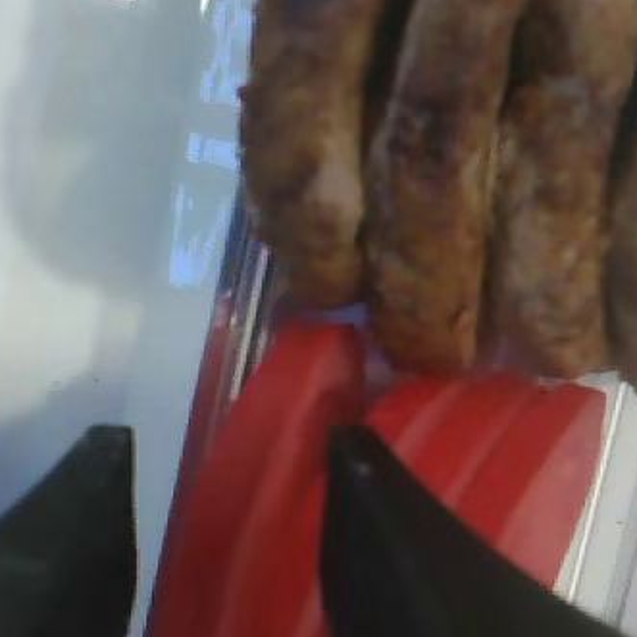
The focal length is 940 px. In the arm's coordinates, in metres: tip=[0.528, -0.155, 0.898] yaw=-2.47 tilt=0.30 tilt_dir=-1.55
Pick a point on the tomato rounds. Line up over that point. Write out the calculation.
Tomato rounds: pixel (260, 603)
Spot straight below the gripper: (229, 490)
Gap right in the picture: about 0.004 m
Gap up in the picture: about -0.015 m
Picture right, in the arm's axes = (cos(yaw), sin(yaw)) = (cos(-2.47), sin(-2.47)) = (-0.783, -0.622)
Picture up, in the arm's axes = (-sin(yaw), cos(yaw)) = (0.622, -0.783)
Move = gap right * picture right + gap up * picture up = 0.004 * (-0.783, -0.622) + (-0.015) * (0.622, -0.783) = (-0.012, 0.009) m
New position = tip + move = (0.528, -0.155) + (-0.012, 0.009) = (0.516, -0.146) m
Length of the move = sqrt((-0.012)^2 + 0.009^2) = 0.015 m
Lined up before the move (within 0.02 m)? 0.015 < 0.02, so yes
